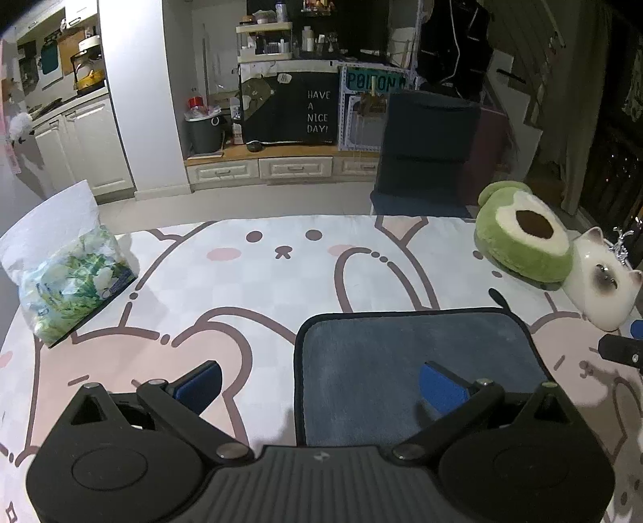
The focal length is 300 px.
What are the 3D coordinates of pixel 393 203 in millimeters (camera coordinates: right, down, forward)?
(275, -342, 1073)

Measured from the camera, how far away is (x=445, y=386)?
0.378ft

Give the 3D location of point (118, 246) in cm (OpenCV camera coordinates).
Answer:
(-27.4, -6.5, 33.6)

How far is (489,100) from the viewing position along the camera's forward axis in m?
1.455

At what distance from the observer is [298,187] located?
6.337 feet

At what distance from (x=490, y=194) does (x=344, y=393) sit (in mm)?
440

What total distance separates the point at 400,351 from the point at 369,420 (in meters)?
0.087

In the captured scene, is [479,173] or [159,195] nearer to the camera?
[479,173]

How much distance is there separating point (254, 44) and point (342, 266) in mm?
1749

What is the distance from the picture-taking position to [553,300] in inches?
14.76

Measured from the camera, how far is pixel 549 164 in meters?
2.106

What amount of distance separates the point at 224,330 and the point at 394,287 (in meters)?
0.215

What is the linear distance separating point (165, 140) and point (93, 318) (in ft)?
5.743

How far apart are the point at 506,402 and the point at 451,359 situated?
233 millimetres

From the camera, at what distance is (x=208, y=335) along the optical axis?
12.68 inches

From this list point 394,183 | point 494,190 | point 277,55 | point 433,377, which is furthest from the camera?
point 277,55

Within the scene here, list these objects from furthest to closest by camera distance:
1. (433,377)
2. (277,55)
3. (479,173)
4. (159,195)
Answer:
(159,195)
(479,173)
(277,55)
(433,377)

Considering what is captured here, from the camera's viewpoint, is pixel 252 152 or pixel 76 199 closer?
pixel 76 199

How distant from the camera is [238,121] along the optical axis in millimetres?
1710

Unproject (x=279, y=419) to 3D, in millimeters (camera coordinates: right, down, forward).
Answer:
(-39, 118, 266)

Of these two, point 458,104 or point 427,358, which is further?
point 458,104

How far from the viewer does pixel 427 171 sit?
3.461ft

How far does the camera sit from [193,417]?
7.4cm
